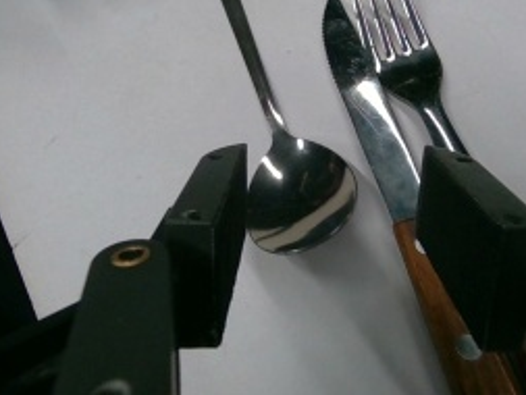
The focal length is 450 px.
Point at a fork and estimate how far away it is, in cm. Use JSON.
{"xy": [406, 57], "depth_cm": 16.7}
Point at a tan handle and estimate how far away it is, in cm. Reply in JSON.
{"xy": [485, 375], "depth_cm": 9.3}
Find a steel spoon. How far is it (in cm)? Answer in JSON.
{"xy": [302, 186], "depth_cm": 13.8}
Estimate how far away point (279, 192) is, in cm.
13.5
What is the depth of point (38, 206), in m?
0.176
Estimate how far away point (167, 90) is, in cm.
19.1
